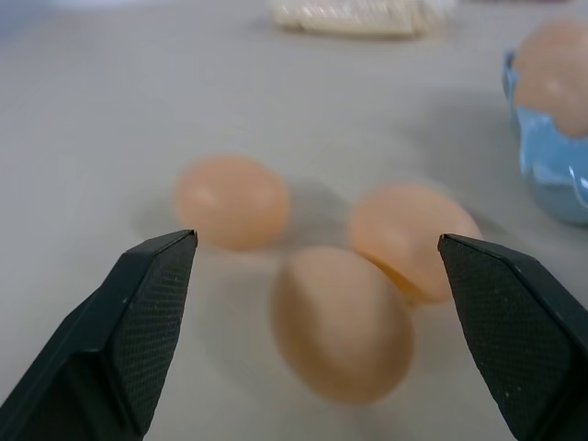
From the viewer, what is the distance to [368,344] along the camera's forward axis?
0.10 metres

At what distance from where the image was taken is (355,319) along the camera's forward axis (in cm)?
10.1

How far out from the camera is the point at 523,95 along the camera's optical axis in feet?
0.62

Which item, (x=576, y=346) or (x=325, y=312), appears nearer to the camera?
(x=576, y=346)

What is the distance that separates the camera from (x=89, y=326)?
2.36 inches

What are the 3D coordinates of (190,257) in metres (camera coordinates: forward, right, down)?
(0.100, -0.028, 0.010)

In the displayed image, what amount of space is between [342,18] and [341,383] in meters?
0.40

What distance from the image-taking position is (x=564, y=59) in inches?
7.04

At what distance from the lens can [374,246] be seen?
12.6cm

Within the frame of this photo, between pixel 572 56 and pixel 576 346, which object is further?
pixel 572 56

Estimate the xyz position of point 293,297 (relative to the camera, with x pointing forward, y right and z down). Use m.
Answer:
(0.111, 0.000, 0.023)

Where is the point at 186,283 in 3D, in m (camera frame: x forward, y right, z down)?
(0.099, -0.029, 0.017)

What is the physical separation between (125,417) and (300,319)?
5.3 centimetres

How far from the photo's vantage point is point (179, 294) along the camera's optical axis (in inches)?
3.56

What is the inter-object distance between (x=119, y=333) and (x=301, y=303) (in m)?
0.06

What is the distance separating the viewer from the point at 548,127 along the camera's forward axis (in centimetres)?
17.3

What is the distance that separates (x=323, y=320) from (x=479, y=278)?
0.04m

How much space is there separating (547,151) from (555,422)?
0.496 ft

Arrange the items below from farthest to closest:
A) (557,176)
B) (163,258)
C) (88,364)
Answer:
(557,176) → (163,258) → (88,364)

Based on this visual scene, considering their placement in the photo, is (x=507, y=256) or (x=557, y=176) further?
(x=557, y=176)

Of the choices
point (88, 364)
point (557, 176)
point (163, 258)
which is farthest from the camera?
point (557, 176)

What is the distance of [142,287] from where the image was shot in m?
0.07
